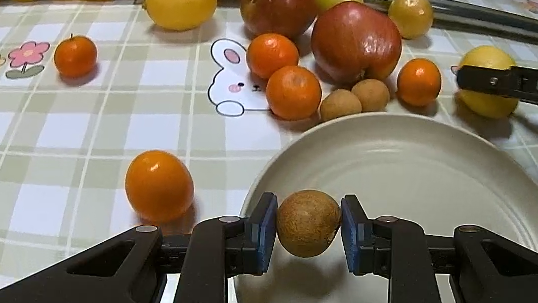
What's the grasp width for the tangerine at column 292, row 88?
37mm
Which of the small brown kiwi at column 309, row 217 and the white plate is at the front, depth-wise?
the small brown kiwi
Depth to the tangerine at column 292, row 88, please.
242mm
